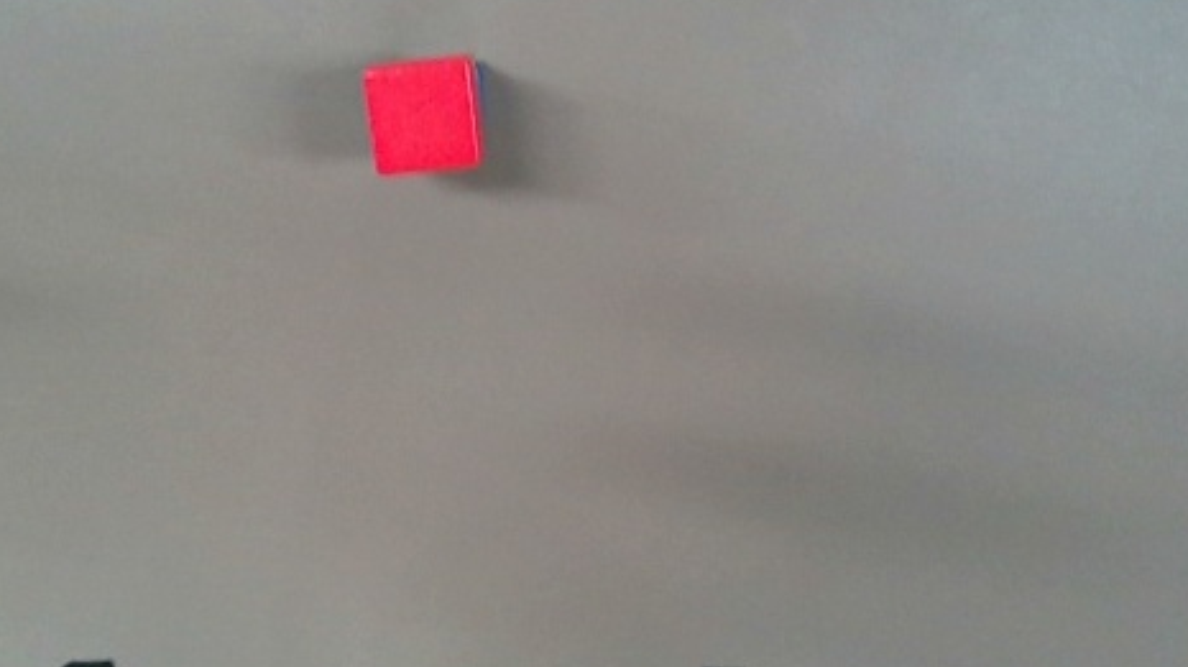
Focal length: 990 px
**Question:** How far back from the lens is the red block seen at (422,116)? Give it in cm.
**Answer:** Approx. 46.0 cm

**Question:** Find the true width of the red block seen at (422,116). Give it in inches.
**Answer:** Approx. 2.1 in

